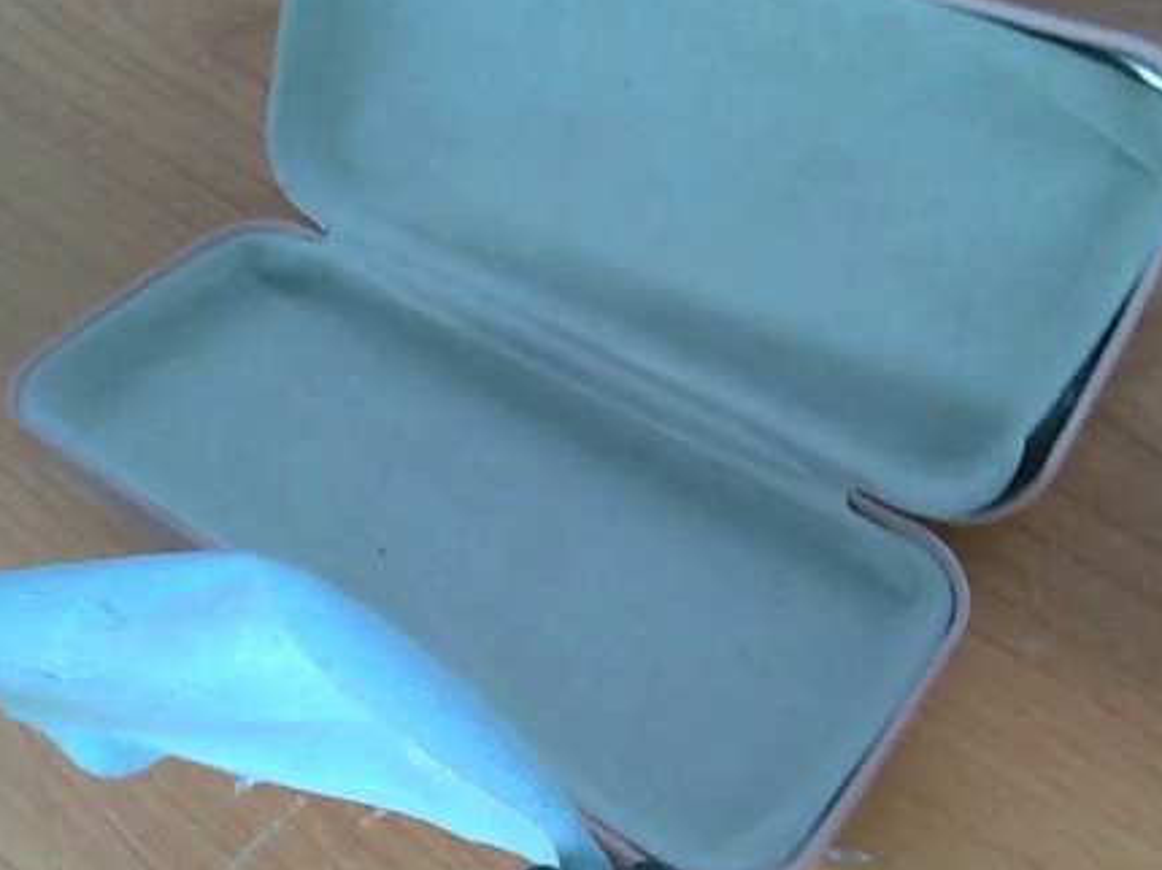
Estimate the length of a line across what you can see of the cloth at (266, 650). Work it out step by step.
Real span ≈ 2.3 cm
Opposite edges: (237, 775), (286, 565)
Span in pixels = √((286 − 237)² + (775 − 565)²) = 216 px
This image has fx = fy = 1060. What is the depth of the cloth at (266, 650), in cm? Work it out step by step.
Distance = focal length × real span ÷ span in pixels = 1060 × 2.3 ÷ 216 = 11.3 cm
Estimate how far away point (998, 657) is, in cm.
16.4
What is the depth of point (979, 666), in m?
0.17
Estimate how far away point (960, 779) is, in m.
0.16
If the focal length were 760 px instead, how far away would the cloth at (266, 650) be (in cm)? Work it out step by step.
Distance = focal length × real span ÷ span in pixels = 760 × 2.3 ÷ 216 = 8.1 cm
